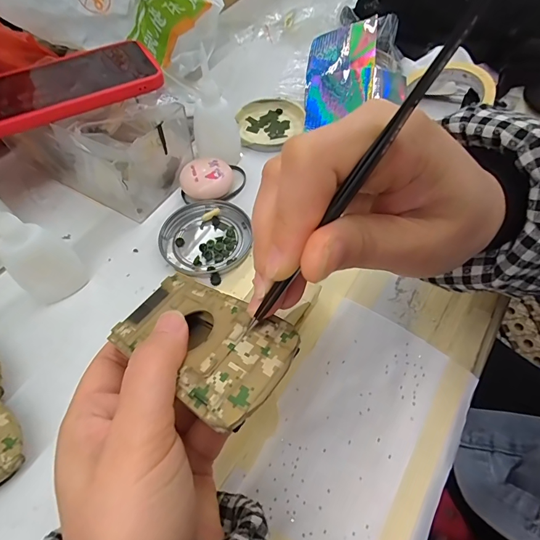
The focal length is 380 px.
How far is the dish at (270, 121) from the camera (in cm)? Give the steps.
Edge pixels: (235, 118), (305, 118)
Actual span ≈ 7.7 cm
Span in the image = 305 - 235 = 70 px
Distance from the camera = focal length · actual span / span in the image = 380 · 7.7 / 70 = 41.8 cm
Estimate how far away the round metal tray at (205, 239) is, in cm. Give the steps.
Edge pixels: (158, 239), (252, 239)
Actual span ≈ 8.2 cm
Span in the image = 252 - 158 = 94 px
Distance from the camera = focal length · actual span / span in the image = 380 · 8.2 / 94 = 33.1 cm
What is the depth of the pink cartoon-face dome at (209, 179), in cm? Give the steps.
Edge pixels: (179, 179), (233, 179)
Actual span ≈ 5.1 cm
Span in the image = 233 - 179 = 54 px
Distance from the camera = focal length · actual span / span in the image = 380 · 5.1 / 54 = 35.9 cm
